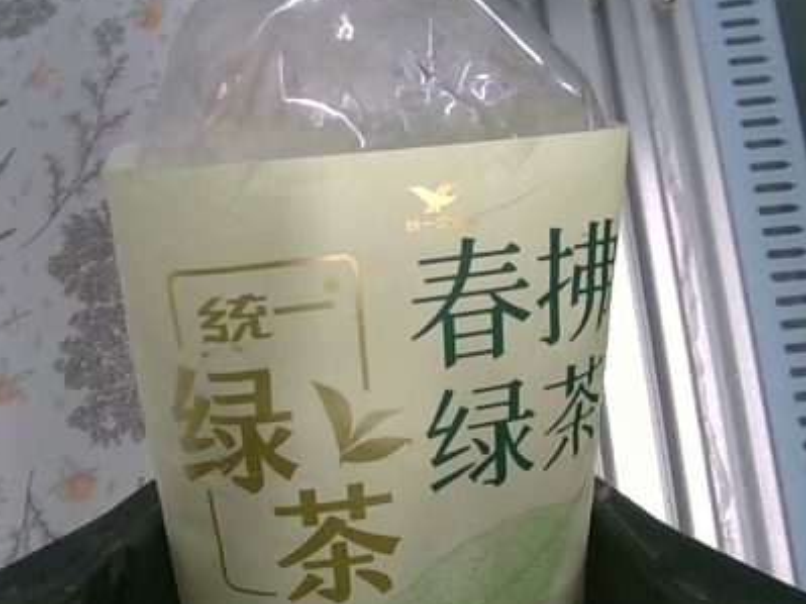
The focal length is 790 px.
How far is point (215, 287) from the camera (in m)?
0.081
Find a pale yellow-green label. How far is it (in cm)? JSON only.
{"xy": [368, 332], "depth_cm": 8.4}
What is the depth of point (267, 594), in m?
0.095
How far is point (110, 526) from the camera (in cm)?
10.8
